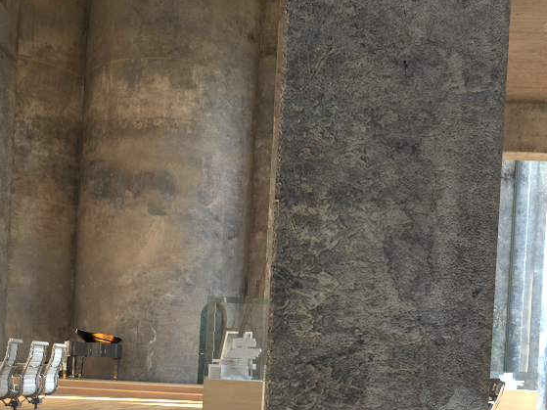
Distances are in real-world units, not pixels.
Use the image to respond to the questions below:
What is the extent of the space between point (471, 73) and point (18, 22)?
79.9ft

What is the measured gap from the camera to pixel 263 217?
25215mm

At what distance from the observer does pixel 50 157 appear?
80.8 ft

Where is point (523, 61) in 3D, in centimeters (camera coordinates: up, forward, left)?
(131, 851, -233)

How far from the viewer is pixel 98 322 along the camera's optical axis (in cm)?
2324

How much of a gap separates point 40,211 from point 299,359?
76.8 feet

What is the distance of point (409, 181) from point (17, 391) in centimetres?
856

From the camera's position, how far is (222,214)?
78.8 feet

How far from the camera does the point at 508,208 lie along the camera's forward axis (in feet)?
52.5

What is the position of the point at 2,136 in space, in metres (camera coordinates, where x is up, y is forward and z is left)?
(1.75, 23.23, 7.11)

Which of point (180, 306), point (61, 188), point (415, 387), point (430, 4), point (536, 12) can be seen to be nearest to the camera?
point (415, 387)

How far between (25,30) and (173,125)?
492cm

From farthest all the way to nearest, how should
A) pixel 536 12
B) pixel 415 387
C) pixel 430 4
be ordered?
1. pixel 536 12
2. pixel 430 4
3. pixel 415 387

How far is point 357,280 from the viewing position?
1724 millimetres

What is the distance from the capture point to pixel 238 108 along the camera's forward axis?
24860 millimetres

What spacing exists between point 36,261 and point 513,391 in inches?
583

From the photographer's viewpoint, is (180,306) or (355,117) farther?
(180,306)

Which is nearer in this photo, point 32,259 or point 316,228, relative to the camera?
point 316,228

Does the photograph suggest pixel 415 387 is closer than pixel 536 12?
Yes

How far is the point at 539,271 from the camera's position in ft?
91.1

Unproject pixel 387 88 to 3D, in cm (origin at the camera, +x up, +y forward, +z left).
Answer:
(22, 179, -23)

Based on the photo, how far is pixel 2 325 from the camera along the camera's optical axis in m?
23.0

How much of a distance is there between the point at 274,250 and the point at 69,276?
23.8 meters
